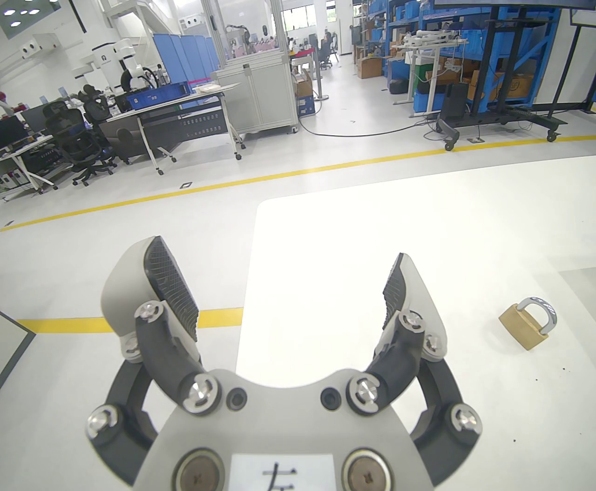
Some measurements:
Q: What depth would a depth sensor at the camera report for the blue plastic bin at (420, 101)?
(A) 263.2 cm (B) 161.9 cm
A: A
